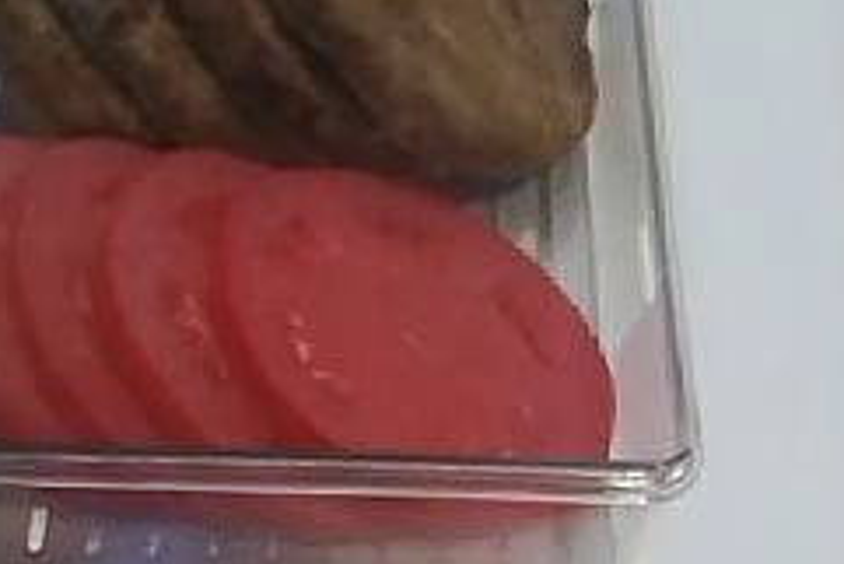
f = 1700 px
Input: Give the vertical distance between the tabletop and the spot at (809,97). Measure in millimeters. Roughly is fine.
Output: 0 mm
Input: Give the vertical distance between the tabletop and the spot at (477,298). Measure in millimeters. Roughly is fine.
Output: 20 mm
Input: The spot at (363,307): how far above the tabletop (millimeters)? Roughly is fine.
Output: 32 mm
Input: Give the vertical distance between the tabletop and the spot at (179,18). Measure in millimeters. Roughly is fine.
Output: 54 mm
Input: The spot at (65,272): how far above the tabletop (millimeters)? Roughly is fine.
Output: 51 mm
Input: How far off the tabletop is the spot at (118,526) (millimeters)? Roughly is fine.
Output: 23 mm
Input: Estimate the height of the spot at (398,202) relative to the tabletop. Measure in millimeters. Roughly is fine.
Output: 27 mm
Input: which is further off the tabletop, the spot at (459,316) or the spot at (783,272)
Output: The spot at (459,316)
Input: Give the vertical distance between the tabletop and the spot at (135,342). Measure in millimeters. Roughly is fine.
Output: 51 mm
